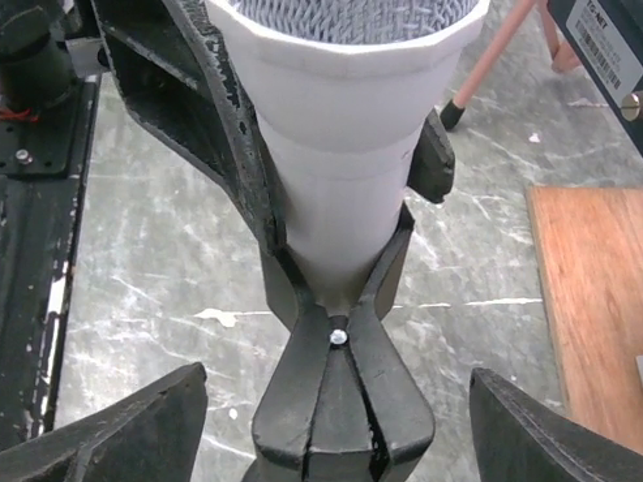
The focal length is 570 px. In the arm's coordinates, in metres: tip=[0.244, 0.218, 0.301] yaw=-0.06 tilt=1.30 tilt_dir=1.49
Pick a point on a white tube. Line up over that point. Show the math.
White tube: at (343, 98)
Going straight down, the gripper lands at: (334, 381)
Offset right in the image: about -0.002 m
Offset up in the image: about 0.028 m
Image right, in the arm's axes = (cos(yaw), sin(yaw)) = (cos(-0.06), sin(-0.06)) = (0.998, -0.060)
Image up, in the arm's axes = (-sin(yaw), cos(yaw)) = (0.060, 0.998)
Move = offset right * image right + offset up * image up = -0.002 * (0.998, -0.060) + 0.028 * (0.060, 0.998) = (0.000, 0.028) m
New position = tip + move = (0.244, 0.218) + (0.000, 0.028) = (0.244, 0.246) m
Distance to move = sqrt(0.000^2 + 0.028^2) = 0.028 m
Lined up before the move (within 0.02 m)? 0.028 >= 0.02, so no
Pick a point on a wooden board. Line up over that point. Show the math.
Wooden board: at (639, 300)
Going straight down, the gripper lands at: (334, 381)
Offset right in the image: about 0.274 m
Offset up in the image: about 0.168 m
Image right, in the arm's axes = (cos(yaw), sin(yaw)) = (cos(-0.06), sin(-0.06)) = (0.998, -0.060)
Image up, in the arm's axes = (-sin(yaw), cos(yaw)) = (0.060, 0.998)
Move = offset right * image right + offset up * image up = 0.274 * (0.998, -0.060) + 0.168 * (0.060, 0.998) = (0.284, 0.151) m
New position = tip + move = (0.244, 0.218) + (0.284, 0.151) = (0.528, 0.369) m
Distance to move = sqrt(0.284^2 + 0.151^2) = 0.322 m
Lined up before the move (within 0.02 m)? 0.322 >= 0.02, so no
